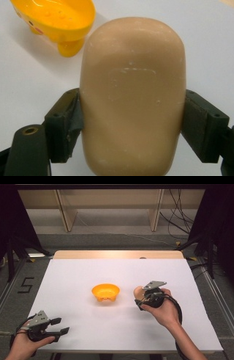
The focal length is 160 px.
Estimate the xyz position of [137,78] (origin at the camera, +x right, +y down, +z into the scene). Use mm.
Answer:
(9, -5, 74)

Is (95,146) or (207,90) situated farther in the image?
(207,90)

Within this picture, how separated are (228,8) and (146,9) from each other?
0.156m

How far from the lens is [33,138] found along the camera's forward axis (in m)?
0.060

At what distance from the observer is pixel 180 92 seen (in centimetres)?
8.0

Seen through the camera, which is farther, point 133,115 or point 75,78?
point 75,78

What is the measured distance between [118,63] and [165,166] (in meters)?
0.059

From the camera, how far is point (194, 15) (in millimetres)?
276

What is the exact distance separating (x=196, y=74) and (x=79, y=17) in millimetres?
176

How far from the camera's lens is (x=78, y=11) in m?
0.213

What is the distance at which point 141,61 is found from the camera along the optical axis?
72 millimetres

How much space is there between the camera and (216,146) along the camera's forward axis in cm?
7.0

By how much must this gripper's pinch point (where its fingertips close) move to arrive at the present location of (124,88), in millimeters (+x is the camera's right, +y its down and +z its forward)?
(-2, -6, -37)

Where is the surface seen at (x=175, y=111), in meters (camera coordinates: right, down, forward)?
(0.029, 0.012, 0.081)

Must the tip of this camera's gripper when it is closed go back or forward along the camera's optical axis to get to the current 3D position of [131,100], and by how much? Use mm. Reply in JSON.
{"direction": "back", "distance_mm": 36}

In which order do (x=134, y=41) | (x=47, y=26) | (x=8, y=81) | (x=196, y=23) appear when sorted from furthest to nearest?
(x=196, y=23) > (x=8, y=81) > (x=47, y=26) > (x=134, y=41)

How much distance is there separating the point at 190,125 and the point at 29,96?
0.174 m

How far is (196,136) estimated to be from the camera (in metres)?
0.077

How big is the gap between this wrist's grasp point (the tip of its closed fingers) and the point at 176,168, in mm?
108

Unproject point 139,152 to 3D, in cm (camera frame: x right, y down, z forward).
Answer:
(1.1, 3.2, 8.0)

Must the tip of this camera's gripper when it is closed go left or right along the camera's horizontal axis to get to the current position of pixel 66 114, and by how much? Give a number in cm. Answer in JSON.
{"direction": "left", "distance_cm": 2.8}

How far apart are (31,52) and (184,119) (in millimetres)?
206

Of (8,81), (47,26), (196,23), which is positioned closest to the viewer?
(47,26)

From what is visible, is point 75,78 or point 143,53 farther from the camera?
point 75,78

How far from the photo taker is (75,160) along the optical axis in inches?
6.24

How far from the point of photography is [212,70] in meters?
0.227

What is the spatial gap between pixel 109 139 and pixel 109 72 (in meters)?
0.034
